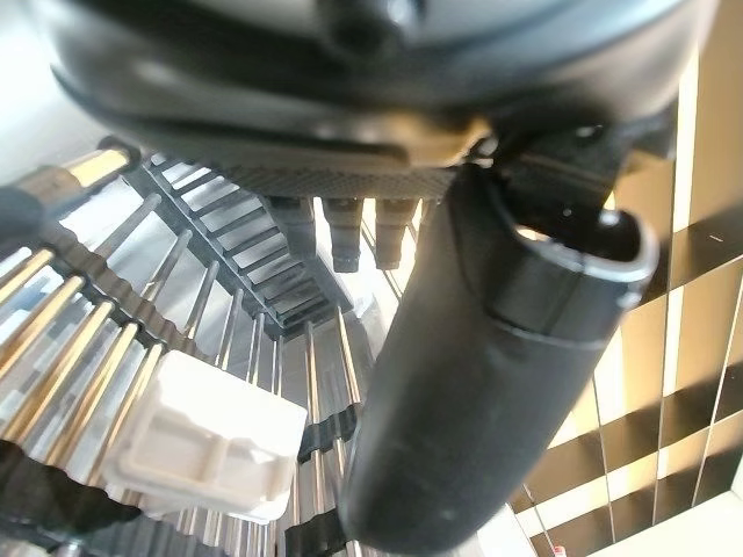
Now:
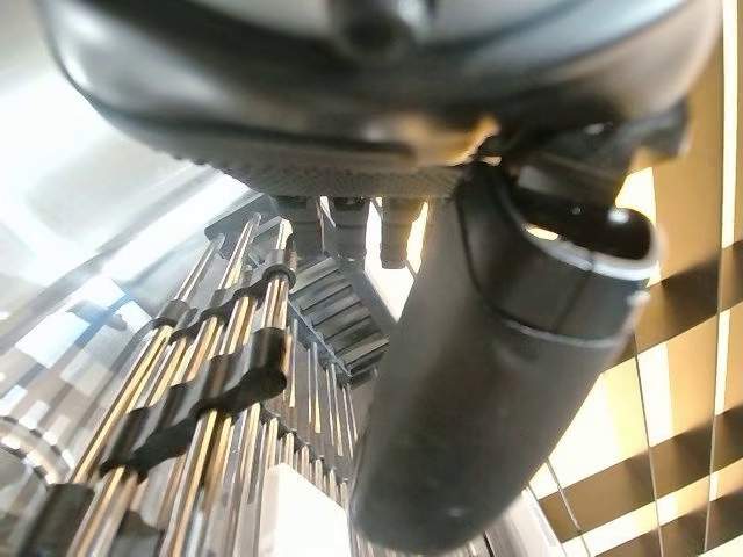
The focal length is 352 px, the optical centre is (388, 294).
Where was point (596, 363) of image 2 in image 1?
on the gripper
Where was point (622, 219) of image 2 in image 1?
on the gripper
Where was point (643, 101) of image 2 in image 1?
on the gripper
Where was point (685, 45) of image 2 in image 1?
on the gripper
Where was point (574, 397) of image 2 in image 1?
on the gripper
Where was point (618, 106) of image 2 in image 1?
on the gripper
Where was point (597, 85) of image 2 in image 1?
on the gripper
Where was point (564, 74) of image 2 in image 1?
on the gripper
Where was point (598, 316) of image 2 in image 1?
on the gripper
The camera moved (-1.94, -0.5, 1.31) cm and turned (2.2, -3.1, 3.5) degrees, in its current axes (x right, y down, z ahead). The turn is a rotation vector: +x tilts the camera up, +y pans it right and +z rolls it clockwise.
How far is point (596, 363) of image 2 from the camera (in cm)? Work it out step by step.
Match in image 1: it moves with the camera, so can't triangulate
Estimated depth ≈ 6.8 cm
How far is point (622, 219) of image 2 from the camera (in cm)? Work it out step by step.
Match in image 1: it moves with the camera, so can't triangulate
Estimated depth ≈ 6.0 cm
